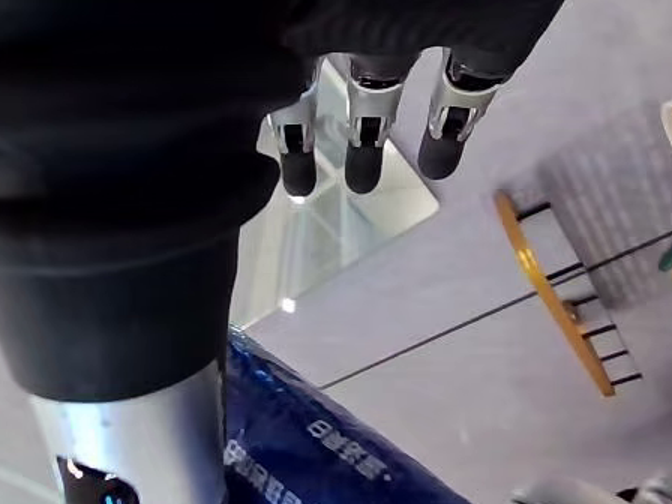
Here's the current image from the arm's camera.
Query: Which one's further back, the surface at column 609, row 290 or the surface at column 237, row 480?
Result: The surface at column 609, row 290.
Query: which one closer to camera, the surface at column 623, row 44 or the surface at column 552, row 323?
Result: The surface at column 623, row 44.
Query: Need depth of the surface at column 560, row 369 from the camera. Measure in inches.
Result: 28.9 inches.
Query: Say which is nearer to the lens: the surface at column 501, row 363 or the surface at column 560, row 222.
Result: The surface at column 560, row 222.
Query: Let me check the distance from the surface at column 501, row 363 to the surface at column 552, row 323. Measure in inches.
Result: 4.1 inches.
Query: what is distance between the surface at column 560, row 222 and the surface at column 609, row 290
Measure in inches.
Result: 5.9 inches.
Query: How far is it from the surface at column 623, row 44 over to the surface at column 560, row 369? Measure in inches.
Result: 19.3 inches.
